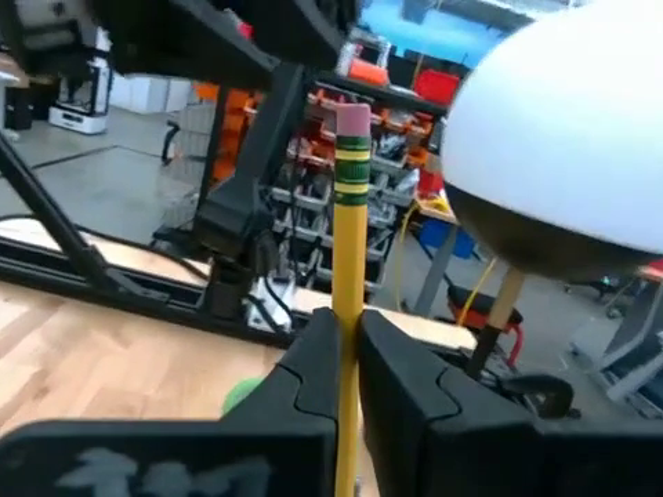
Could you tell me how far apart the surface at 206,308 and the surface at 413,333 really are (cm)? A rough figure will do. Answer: 30 cm
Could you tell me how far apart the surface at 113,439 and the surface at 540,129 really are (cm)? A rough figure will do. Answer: 32 cm
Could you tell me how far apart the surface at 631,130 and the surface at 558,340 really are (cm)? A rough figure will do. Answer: 321 cm
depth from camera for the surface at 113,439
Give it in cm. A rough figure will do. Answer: 3 cm
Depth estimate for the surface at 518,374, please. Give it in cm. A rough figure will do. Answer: 56 cm
